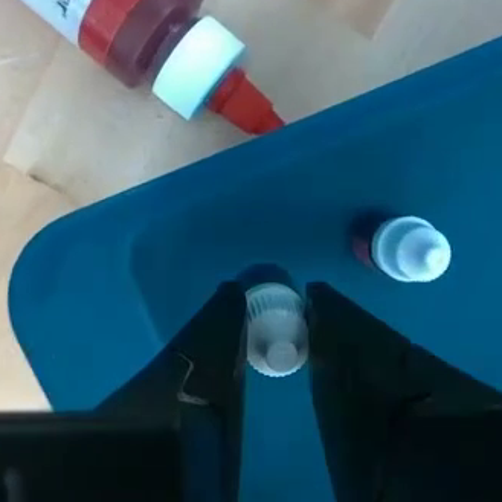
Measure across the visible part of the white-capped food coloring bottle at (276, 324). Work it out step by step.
Physical size ~ 1.9 cm
Edges: (276, 283), (276, 376)
Size in pixels = 376 - 283 = 93 px
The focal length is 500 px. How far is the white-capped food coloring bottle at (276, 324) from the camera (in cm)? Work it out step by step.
Distance from the camera = focal length * physical size / size in pixels = 500 * 1.9 / 93 = 10.2 cm
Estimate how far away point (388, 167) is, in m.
0.164
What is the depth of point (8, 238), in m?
0.164
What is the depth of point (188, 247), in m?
0.165
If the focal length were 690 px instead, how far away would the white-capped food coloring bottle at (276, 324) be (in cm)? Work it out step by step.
Distance from the camera = focal length * physical size / size in pixels = 690 * 1.9 / 93 = 14.1 cm
